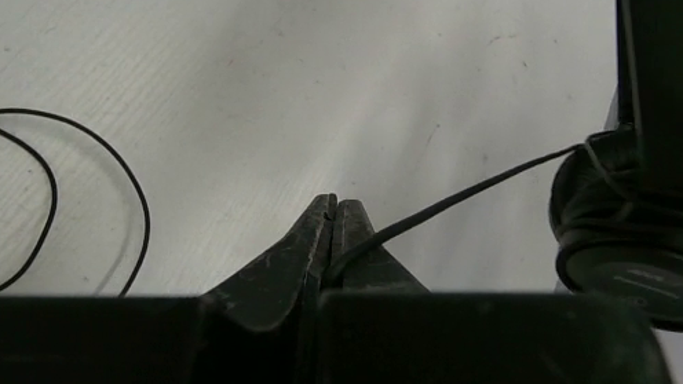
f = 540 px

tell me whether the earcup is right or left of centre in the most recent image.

right

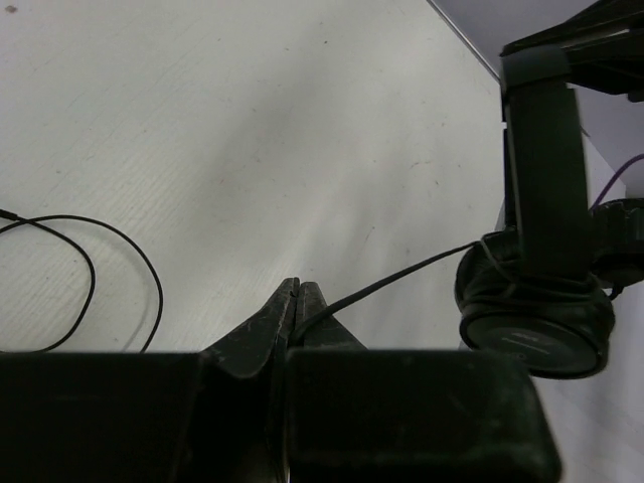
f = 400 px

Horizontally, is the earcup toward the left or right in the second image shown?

right

